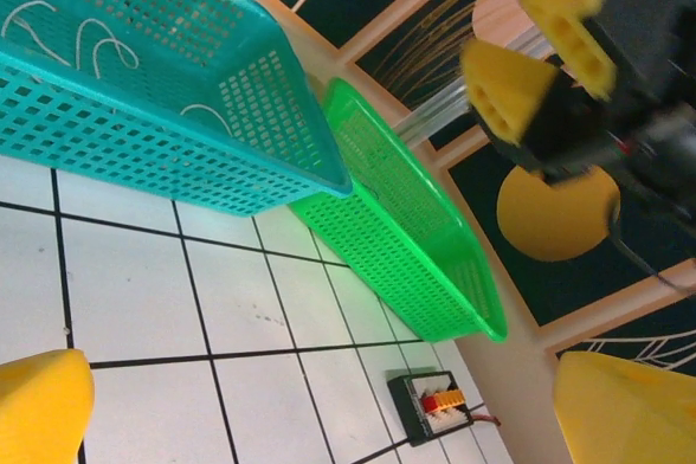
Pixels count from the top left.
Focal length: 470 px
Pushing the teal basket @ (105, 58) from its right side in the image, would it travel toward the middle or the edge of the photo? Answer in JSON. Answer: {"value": "the edge"}
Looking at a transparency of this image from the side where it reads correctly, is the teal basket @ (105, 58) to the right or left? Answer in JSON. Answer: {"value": "left"}
